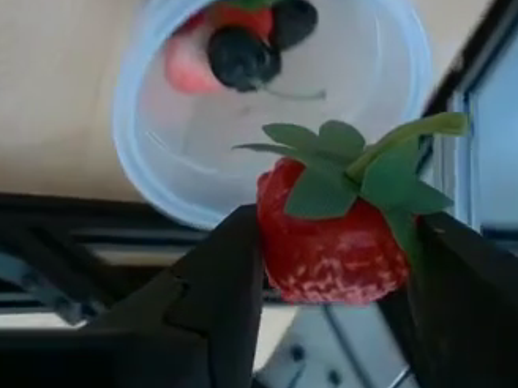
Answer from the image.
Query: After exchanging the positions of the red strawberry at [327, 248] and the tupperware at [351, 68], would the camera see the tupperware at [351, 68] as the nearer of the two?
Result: yes
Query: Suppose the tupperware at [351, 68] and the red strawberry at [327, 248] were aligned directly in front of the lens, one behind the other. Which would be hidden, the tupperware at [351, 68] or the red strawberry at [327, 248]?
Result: the tupperware
